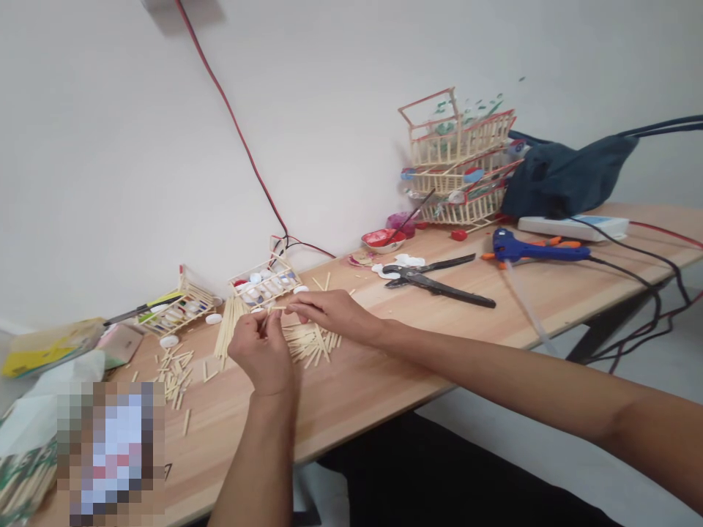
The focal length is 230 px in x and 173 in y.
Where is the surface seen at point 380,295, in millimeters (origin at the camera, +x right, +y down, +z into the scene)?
(49, 78, 447)

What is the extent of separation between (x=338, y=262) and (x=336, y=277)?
77 mm

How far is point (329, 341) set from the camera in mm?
364

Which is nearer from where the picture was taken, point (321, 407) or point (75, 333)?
point (321, 407)

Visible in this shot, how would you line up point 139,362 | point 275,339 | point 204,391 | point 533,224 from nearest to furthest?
point 275,339
point 204,391
point 139,362
point 533,224

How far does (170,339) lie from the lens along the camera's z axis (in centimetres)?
39.9

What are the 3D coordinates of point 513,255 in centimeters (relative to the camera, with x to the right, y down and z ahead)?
(25.6, -1.8, 43.8)

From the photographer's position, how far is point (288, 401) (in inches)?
9.79

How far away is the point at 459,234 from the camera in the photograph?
548mm

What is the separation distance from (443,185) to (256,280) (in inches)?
18.31

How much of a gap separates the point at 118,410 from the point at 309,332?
0.32 meters

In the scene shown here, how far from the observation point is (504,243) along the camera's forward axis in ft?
1.50

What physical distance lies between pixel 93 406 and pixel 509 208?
2.791 feet

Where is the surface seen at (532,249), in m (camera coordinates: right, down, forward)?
(0.283, -0.029, 0.437)

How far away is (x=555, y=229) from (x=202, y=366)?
27.40 inches

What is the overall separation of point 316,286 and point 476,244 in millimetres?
355

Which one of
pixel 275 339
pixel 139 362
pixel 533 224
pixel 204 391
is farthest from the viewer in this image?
pixel 533 224

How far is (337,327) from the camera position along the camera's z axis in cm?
29.0

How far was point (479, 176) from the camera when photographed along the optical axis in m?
0.44

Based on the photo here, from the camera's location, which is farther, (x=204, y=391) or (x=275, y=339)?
(x=204, y=391)

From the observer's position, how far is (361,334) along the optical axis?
0.946 feet

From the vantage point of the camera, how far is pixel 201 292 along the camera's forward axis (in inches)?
16.81
